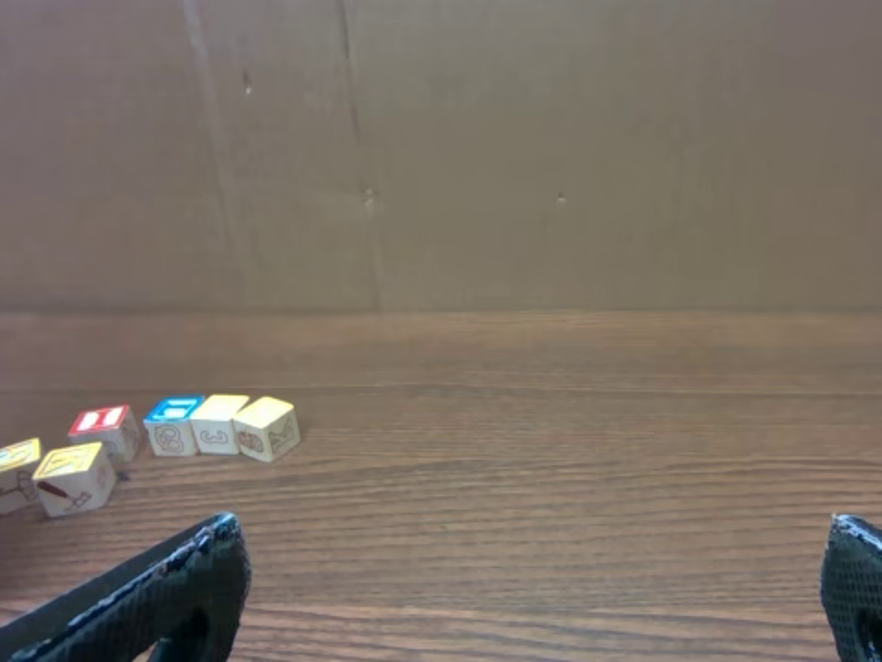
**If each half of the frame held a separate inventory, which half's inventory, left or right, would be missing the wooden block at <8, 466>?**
right

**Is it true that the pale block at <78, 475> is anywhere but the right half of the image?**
yes

